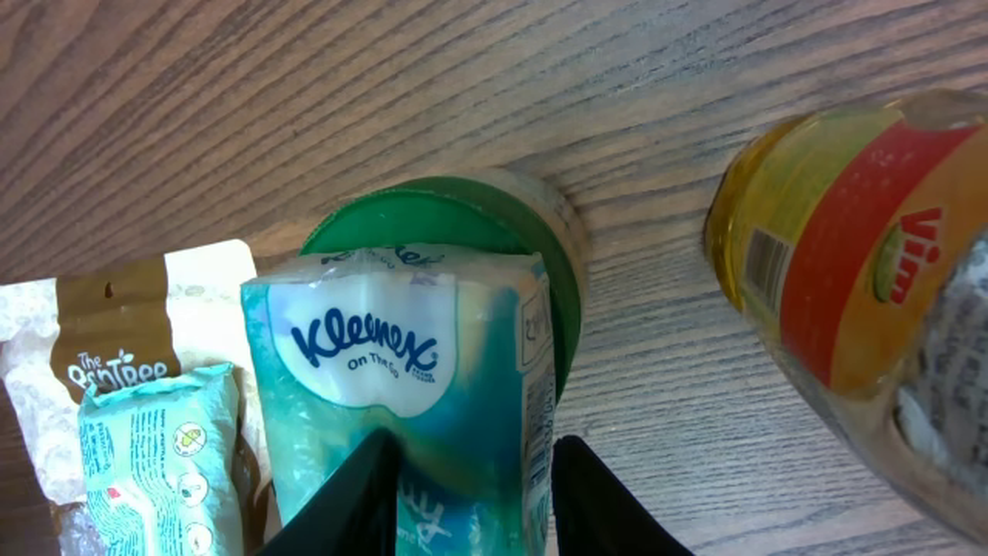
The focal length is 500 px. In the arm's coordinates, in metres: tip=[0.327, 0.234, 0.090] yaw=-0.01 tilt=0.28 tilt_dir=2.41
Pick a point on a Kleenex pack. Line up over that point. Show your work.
Kleenex pack: pixel (399, 332)
Spot straight below the gripper: (488, 459)
Gap right in the picture ≈ -0.013 m
Gap up in the picture ≈ 0.028 m
Picture right, in the arm's axes = (cos(yaw), sin(yaw)) = (cos(-0.01), sin(-0.01)) = (1.000, -0.010)
Picture up, in the arm's axes = (-sin(yaw), cos(yaw)) = (0.010, 1.000)
Move = gap right × picture right + gap up × picture up = -0.013 × (1.000, -0.010) + 0.028 × (0.010, 1.000) = (-0.013, 0.028) m
Goal = tip + move = (0.327, 0.234) + (-0.013, 0.028) = (0.314, 0.262) m
Distance to move = √((-0.013)² + 0.028²) = 0.031 m
Lined up before the move (within 0.02 m)? 0.031 ≥ 0.02, so no
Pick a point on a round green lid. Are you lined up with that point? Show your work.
Round green lid: pixel (454, 210)
Spot straight below the gripper: (488, 459)
Gap right in the picture ≈ -0.010 m
Gap up in the picture ≈ 0.045 m
Picture right, in the arm's axes = (cos(yaw), sin(yaw)) = (cos(-0.01), sin(-0.01)) = (1.000, -0.010)
Picture up, in the arm's axes = (-sin(yaw), cos(yaw)) = (0.010, 1.000)
Move = gap right × picture right + gap up × picture up = -0.010 × (1.000, -0.010) + 0.045 × (0.010, 1.000) = (-0.010, 0.045) m
Goal = tip + move = (0.327, 0.234) + (-0.010, 0.045) = (0.317, 0.279) m
Distance to move = √((-0.010)² + 0.045²) = 0.046 m
Lined up (within 0.02 m)? 0.046 ≥ 0.02, so no
